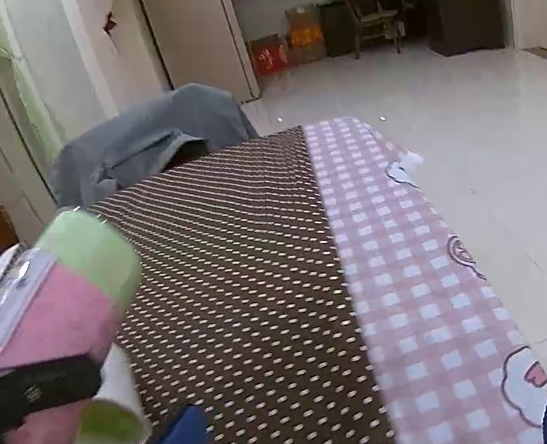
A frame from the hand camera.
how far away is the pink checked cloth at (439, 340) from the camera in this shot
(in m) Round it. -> Depth: 0.26 m.
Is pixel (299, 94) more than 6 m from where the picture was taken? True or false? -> false
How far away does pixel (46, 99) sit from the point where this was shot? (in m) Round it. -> About 2.07 m.
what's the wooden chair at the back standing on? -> the shiny tiled floor
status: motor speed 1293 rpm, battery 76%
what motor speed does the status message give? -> the motor speed is 1293 rpm.
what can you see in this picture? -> a surface covered in patterned cloth, a grey cloth draped behind it, a pink and green roll-like thing, a wooden chair, some boxes, a door and a pale tiled floor.
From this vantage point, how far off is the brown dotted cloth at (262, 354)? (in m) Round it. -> That's 0.31 m.
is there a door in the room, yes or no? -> yes
